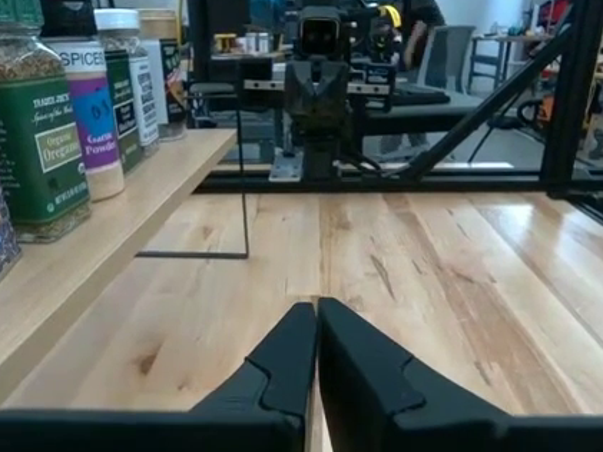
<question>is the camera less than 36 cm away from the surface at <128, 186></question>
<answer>yep</answer>
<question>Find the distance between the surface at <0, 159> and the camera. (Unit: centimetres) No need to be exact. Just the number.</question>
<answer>17</answer>
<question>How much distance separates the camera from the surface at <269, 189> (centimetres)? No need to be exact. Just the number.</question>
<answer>66</answer>
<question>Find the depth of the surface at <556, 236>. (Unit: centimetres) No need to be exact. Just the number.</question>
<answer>53</answer>
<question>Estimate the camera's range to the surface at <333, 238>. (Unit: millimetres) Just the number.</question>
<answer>526</answer>
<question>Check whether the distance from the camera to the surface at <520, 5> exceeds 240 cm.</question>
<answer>yep</answer>
